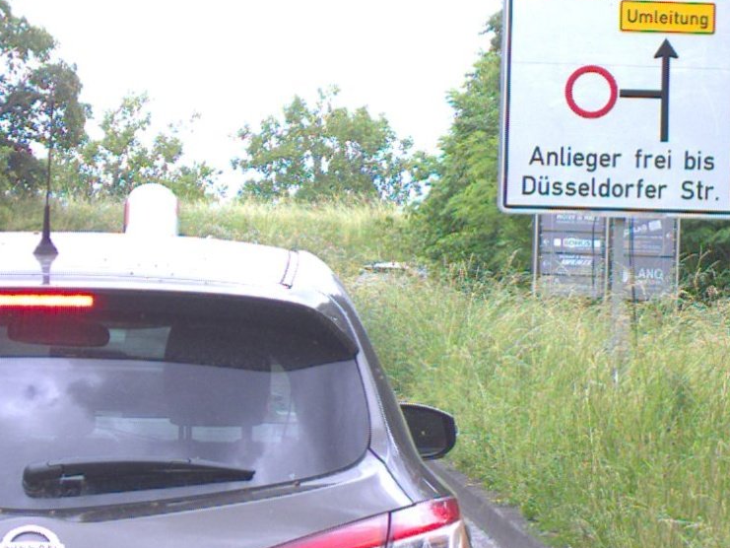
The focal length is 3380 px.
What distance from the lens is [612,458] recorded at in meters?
15.7

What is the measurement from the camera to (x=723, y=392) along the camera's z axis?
51.6 ft

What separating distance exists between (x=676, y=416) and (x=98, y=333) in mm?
10412

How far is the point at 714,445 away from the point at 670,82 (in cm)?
911

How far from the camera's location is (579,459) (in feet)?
55.4

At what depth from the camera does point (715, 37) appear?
22.4 metres

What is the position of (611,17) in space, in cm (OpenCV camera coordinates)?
(162, -167, 2224)

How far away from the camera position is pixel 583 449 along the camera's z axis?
55.9 ft

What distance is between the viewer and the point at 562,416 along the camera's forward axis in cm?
1709

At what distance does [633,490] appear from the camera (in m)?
14.7

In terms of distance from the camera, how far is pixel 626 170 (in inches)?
877

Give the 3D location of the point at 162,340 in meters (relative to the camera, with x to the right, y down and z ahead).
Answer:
(-0.38, 0.12, 6.24)

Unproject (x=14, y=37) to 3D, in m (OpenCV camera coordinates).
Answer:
(-8.18, -5.46, 78.52)

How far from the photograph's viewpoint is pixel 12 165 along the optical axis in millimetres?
75275

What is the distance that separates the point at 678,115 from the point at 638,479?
25.8 ft
